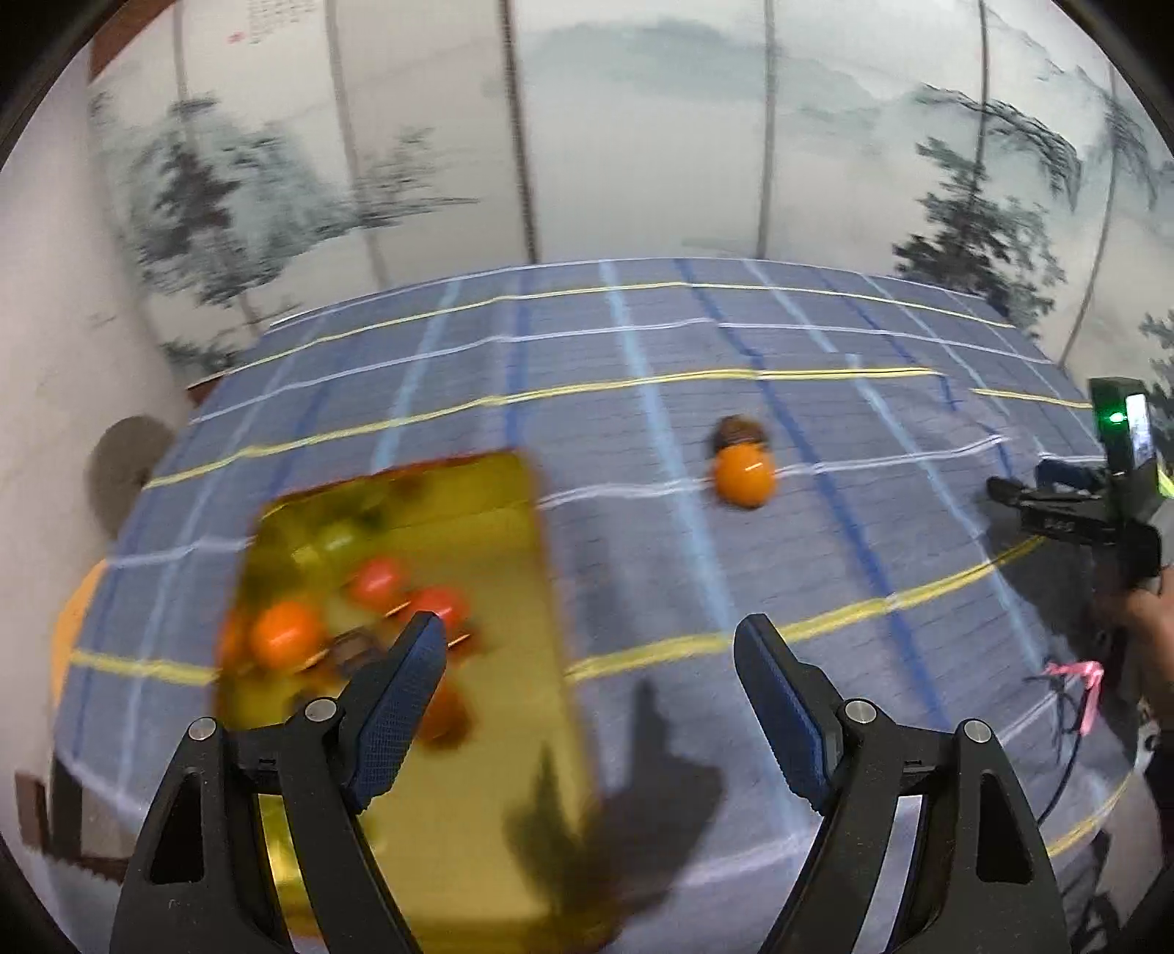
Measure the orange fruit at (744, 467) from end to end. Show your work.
Actual size ≈ 3.9 cm
Edge pixels: (744, 442), (744, 507)
Apparent size = 507 - 442 = 65 px
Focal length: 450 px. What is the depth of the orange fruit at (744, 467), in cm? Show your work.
Depth = focal length · actual size / apparent size = 450 · 3.9 / 65 = 27.0 cm
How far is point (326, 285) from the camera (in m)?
1.010
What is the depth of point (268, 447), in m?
0.341
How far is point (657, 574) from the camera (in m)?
0.239
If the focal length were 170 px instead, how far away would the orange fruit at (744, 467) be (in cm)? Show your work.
Depth = focal length · actual size / apparent size = 170 · 3.9 / 65 = 10.2 cm
